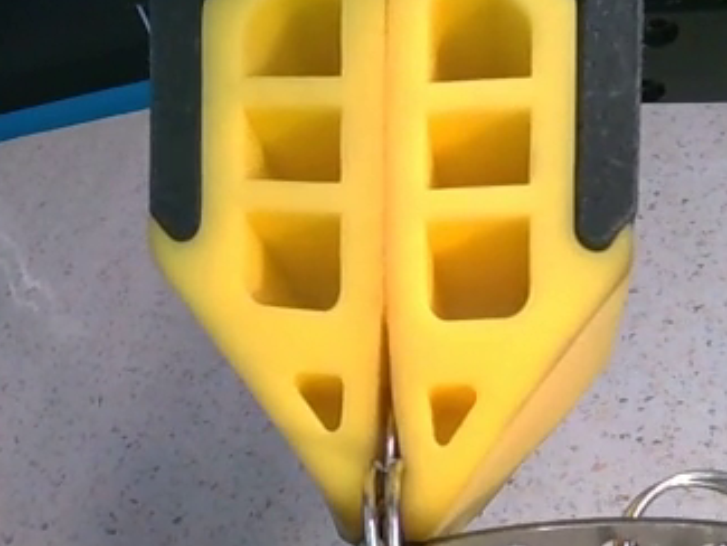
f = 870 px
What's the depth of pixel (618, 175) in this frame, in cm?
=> The distance between the lens and pixel (618, 175) is 8.4cm.
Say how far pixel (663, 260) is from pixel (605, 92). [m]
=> Measured in 3D, the distance from pixel (663, 260) to pixel (605, 92) is 0.339m.
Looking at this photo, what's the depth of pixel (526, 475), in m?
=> Measured from the camera, pixel (526, 475) is 0.338m away.
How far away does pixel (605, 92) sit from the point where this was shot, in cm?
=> Pixel (605, 92) appears at a camera distance of 8.4cm.
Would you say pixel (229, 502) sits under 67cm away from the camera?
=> Yes
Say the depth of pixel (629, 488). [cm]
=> The estimated depth of pixel (629, 488) from the camera is 32.0cm.
